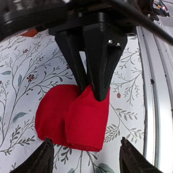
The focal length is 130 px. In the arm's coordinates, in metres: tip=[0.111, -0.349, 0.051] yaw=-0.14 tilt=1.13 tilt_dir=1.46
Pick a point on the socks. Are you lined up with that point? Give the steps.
Socks: at (76, 120)
Spot straight below the gripper: (87, 149)
Gap right in the picture ≈ -0.010 m
Gap up in the picture ≈ 0.026 m
Picture right, in the arm's axes = (cos(yaw), sin(yaw)) = (cos(-0.14), sin(-0.14)) = (0.990, -0.140)
Picture up, in the arm's axes = (-sin(yaw), cos(yaw)) = (0.140, 0.990)
Move = gap right · picture right + gap up · picture up = -0.010 · (0.990, -0.140) + 0.026 · (0.140, 0.990) = (-0.006, 0.027) m
Goal = tip + move = (0.111, -0.349) + (-0.006, 0.027) = (0.105, -0.322) m
Distance to move = √((-0.006)² + 0.027²) = 0.028 m
Lined up (within 0.02 m)? 0.028 ≥ 0.02, so no
